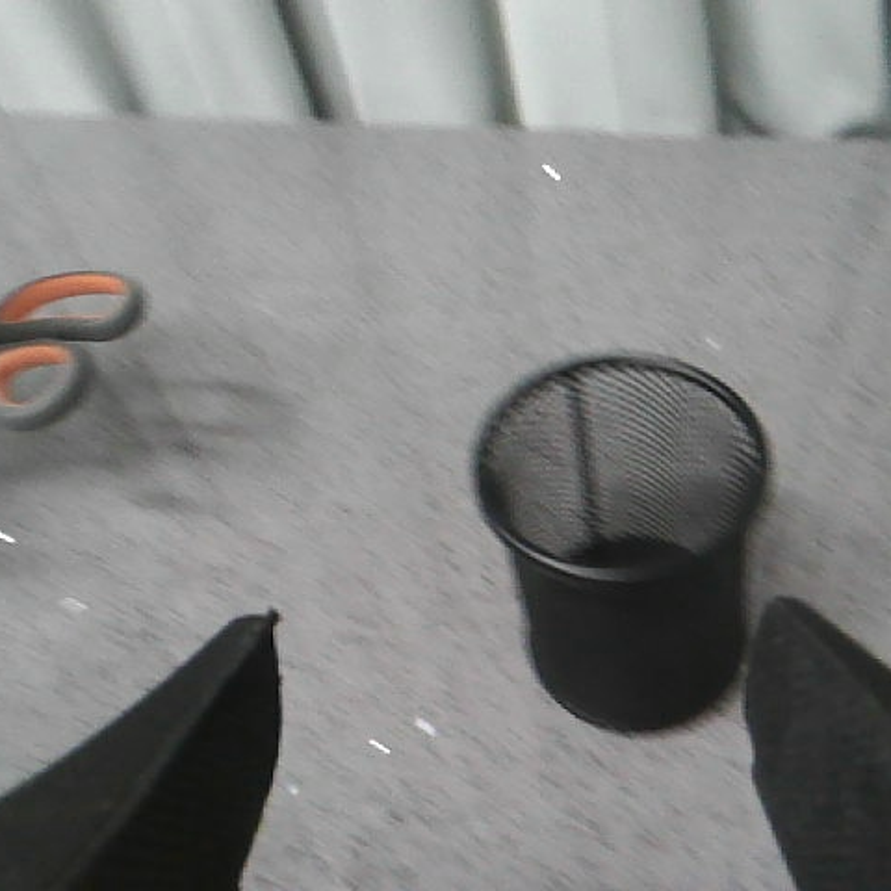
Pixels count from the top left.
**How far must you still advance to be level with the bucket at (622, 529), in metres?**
0.213m.

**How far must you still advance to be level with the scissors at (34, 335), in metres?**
0.265m.

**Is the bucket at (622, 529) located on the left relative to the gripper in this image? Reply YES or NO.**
NO.

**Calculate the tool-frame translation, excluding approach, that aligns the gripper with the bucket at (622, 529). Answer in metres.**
Right: 0.043m and down: 0.089m.

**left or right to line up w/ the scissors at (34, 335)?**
Left.

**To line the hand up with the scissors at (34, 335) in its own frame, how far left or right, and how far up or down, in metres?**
Left: 0.193m and down: 0.025m.

